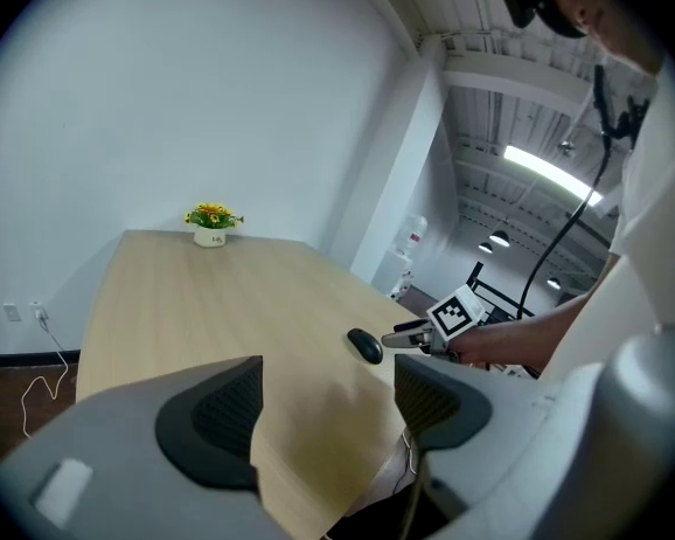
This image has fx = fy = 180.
At what distance from the camera does pixel (435, 269) appear? [meters] Number only.

5.069

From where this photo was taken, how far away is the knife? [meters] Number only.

knife not found

